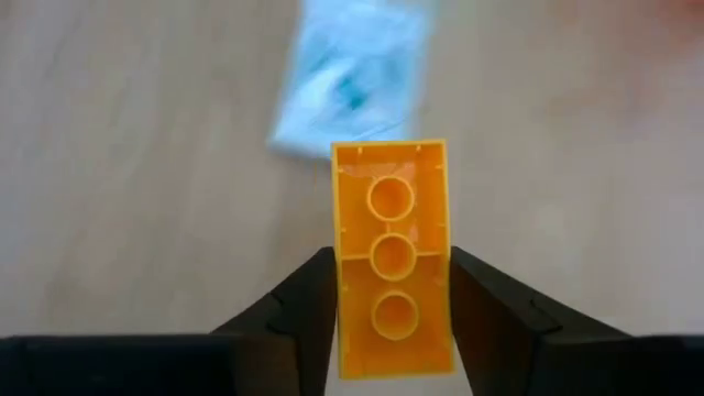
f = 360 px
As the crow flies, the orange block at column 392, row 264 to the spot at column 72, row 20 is 7.6 inches.
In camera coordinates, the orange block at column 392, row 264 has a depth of 3.9 inches.
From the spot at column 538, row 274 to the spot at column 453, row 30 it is 6.0 inches.
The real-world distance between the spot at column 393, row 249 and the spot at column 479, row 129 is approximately 5.4 inches.
